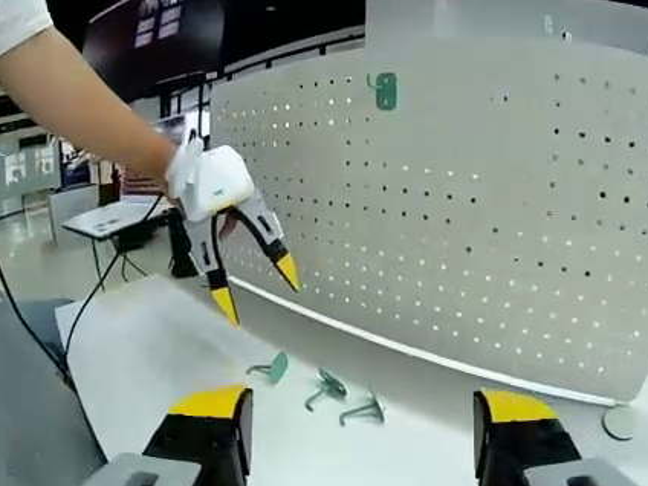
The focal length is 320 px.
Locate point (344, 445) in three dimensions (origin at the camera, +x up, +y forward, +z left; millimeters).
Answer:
(-184, 253, -14)

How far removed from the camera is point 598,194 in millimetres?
211

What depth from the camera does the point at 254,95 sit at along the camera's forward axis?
1.511 ft

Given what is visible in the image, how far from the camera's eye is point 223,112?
0.52 metres

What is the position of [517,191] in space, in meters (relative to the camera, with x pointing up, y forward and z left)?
(0.049, 0.263, -0.181)

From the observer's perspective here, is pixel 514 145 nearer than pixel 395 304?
Yes

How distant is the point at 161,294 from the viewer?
558 mm

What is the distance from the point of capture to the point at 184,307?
50.7 cm

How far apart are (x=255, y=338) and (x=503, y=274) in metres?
0.33

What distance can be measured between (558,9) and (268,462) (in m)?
3.18

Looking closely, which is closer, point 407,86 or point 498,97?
point 498,97

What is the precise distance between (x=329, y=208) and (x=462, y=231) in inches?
6.82

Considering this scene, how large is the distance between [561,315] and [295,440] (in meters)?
0.29

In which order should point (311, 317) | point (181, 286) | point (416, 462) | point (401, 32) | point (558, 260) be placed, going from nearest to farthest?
point (416, 462) < point (558, 260) < point (311, 317) < point (181, 286) < point (401, 32)

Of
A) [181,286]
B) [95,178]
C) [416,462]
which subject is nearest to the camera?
[416,462]

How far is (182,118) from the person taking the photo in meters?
0.77

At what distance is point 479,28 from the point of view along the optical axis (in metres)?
2.10

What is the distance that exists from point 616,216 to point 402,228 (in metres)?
0.23

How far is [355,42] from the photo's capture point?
323.0 cm

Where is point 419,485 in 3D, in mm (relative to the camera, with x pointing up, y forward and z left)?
(-200, 202, -72)

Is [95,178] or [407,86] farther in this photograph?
[95,178]

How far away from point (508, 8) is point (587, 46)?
2817 mm

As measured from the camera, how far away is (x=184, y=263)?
66.4 centimetres
